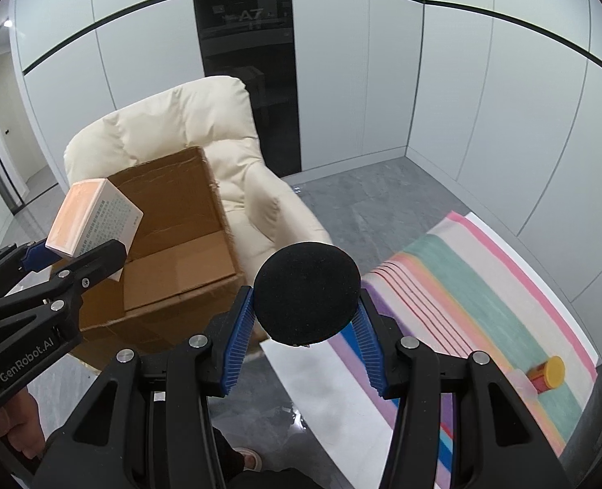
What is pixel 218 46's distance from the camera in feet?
2.192

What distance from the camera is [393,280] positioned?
40.3cm

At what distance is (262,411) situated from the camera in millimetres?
636

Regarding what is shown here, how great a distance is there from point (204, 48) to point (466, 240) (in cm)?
100.9

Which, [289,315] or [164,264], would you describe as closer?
[289,315]

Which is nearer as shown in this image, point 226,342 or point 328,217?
point 226,342

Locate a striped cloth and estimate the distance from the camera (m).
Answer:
[484, 282], 0.380 m

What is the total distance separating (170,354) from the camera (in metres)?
0.066

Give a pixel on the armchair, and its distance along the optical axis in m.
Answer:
(185,126), 0.517 m

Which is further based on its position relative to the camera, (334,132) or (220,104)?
(334,132)

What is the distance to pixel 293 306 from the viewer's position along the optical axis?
0.108 m

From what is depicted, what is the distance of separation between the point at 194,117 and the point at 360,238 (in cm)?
80.3

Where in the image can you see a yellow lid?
(549,374)

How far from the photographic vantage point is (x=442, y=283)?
1.282 ft

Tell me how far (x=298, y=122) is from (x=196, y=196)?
771mm

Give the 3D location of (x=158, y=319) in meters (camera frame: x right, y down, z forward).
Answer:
(-0.138, 0.076, 0.210)

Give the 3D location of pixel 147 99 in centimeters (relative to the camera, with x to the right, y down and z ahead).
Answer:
(-38.1, -35.0, 45.7)

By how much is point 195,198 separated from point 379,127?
45.59 inches

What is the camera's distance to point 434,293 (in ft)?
1.249

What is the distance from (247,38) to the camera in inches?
27.00
